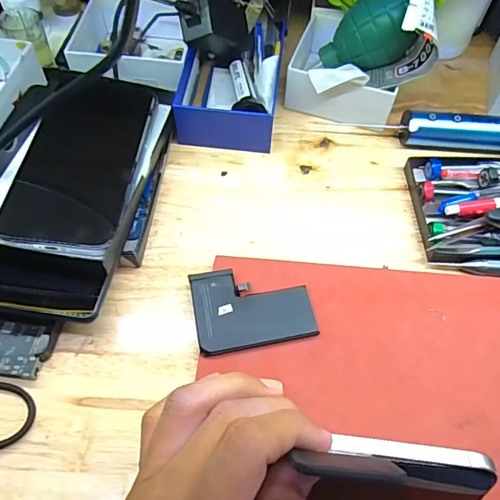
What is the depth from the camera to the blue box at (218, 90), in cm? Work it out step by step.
Edge pixels: (257, 23), (257, 152)
Real span across the line of sight ~ 12.0 cm
Span in pixels = 152 - 23 = 129 px
Focal length ~ 440 px
Distance = focal length * real span / span in pixels = 440 * 12.0 / 129 = 40.9 cm
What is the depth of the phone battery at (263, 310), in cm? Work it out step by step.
Edge pixels: (194, 318), (310, 299)
Real span across the line of sight ~ 7.8 cm
Span in pixels = sqrt((310 - 194)**2 + (318 - 299)**2) = 118 px
Distance = focal length * real span / span in pixels = 440 * 7.8 / 118 = 29.1 cm
